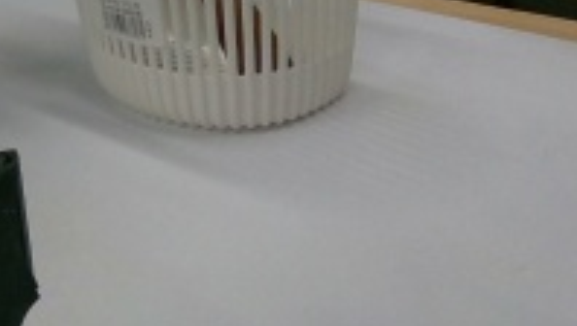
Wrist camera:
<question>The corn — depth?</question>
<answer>Not in view.</answer>
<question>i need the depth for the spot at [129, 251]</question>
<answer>23.6 cm.</answer>
